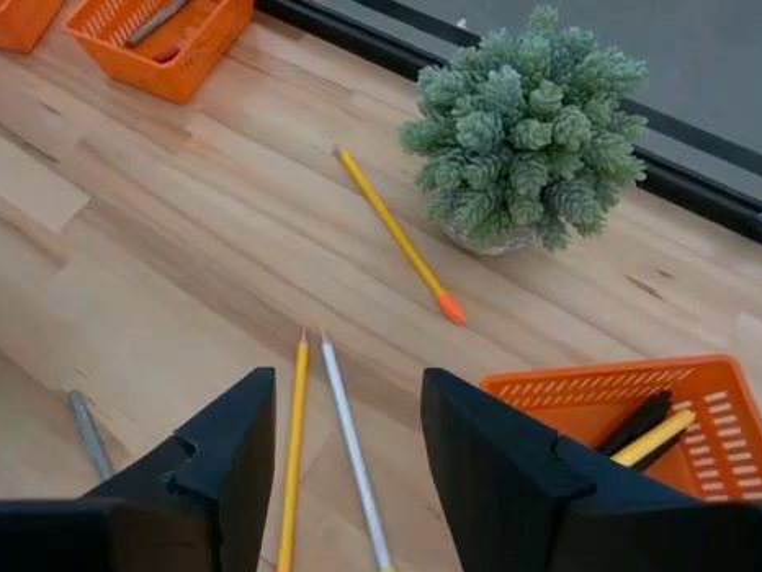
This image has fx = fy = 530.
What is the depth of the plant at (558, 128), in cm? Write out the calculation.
Actual size: about 13.7 cm
Opposite edges: (411, 121), (643, 132)
Size in the image = sqrt((643 - 411)^2 + (132 - 121)^2) = 232 px
Distance from the camera = focal length * actual size / size in the image = 530 * 13.7 / 232 = 31.3 cm
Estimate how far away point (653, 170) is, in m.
0.409
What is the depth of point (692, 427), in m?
0.329
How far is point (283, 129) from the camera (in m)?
0.459
